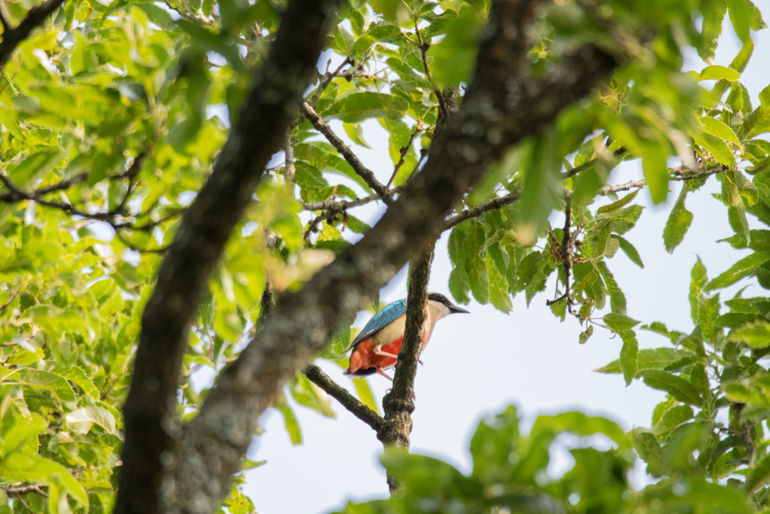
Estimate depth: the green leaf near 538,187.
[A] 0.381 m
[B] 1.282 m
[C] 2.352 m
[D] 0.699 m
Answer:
D
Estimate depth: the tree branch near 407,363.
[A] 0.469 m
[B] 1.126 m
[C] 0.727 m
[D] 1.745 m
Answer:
B
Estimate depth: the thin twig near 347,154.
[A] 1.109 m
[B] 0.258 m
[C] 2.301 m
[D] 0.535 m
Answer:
A
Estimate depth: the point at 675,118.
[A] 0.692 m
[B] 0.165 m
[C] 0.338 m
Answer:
A
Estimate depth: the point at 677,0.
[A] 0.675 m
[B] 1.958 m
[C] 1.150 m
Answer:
A
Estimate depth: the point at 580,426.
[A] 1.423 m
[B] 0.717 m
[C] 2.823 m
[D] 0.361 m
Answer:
B
